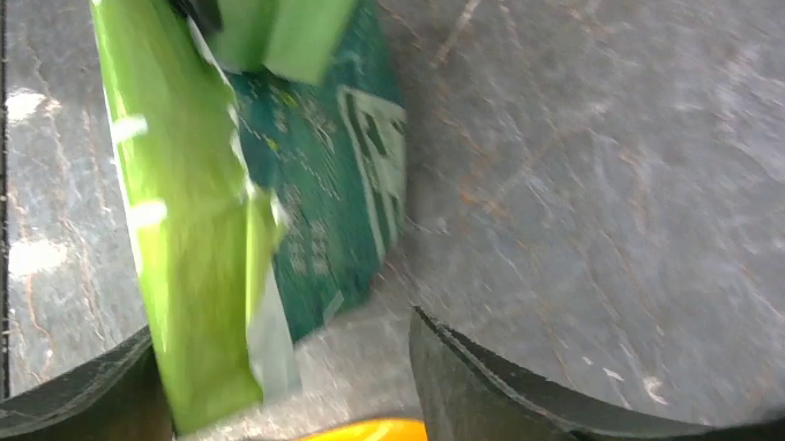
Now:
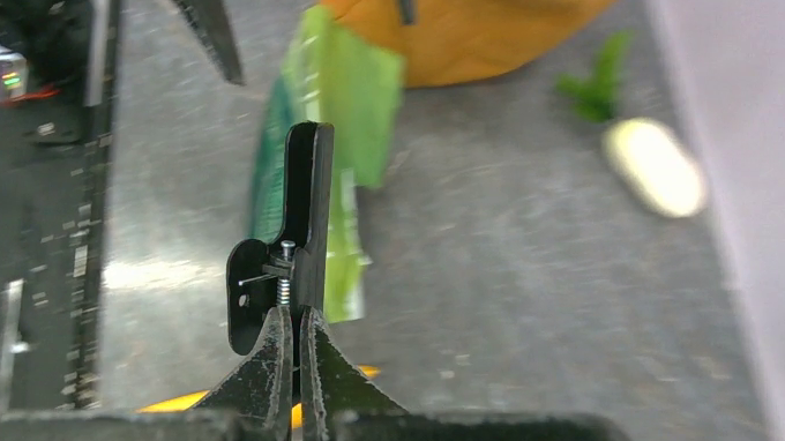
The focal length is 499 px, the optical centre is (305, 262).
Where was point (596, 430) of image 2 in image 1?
on the gripper
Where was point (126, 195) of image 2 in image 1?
[27, 150]
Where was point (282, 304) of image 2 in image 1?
moved
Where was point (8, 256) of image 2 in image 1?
out of view
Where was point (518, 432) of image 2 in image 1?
on the gripper
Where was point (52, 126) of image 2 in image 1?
out of view
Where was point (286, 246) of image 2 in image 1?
moved
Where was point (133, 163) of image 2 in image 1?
[33, 95]
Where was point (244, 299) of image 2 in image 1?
moved
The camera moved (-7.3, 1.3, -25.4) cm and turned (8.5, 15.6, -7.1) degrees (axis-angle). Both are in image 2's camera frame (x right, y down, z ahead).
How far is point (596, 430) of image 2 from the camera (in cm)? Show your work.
In image 1: it moves with the camera, so can't triangulate
Depth by eye ≈ 3.4 cm
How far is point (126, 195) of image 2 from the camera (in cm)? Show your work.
In image 1: (27, 150)
Lens distortion: small
Corrected for the turn = (27, 150) rotated by (-8.5, -15.6, 7.1) degrees = (-159, 161)
Disparity in x = -159 − 126 = -285 px
Pixels from centre = -159 − 305 = -464 px
Depth = (focal length × move right − pixels from centre × move ahead) ÷ disparity = (499 × (-7.3) − (-464) × (-25.4)) ÷ (-285) = (-3642.7 − 11785.6) ÷ (-285) = -15428.3 ÷ (-285) = 54.1 cm
